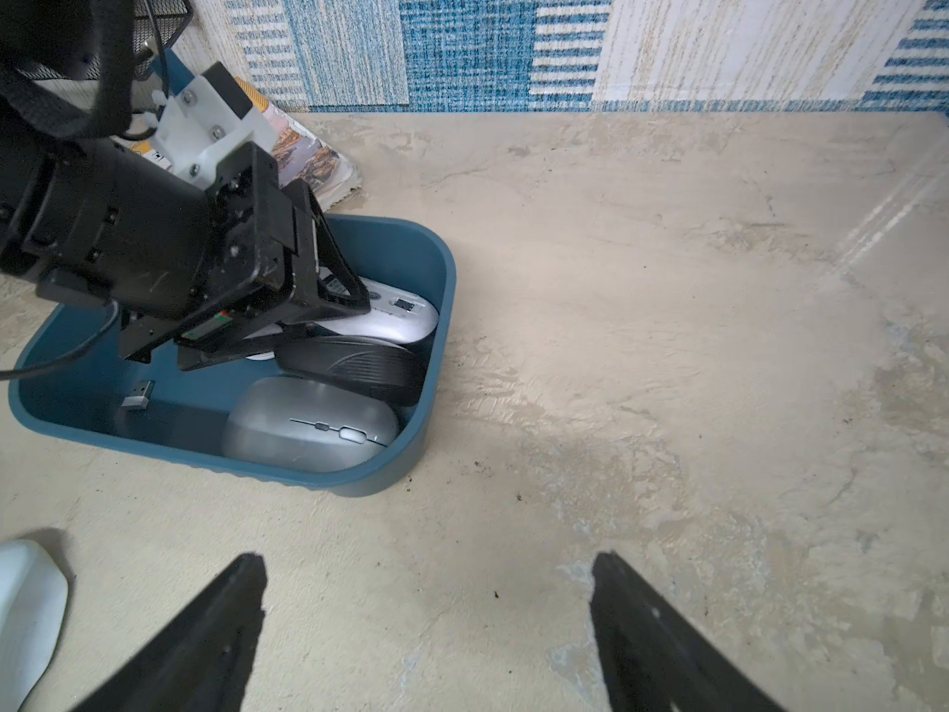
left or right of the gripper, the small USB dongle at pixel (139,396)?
left
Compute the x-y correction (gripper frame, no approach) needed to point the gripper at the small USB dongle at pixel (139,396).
205 millimeters left / 63 millimeters down
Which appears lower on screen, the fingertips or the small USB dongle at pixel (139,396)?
the fingertips
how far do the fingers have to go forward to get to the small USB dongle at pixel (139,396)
174 millimeters
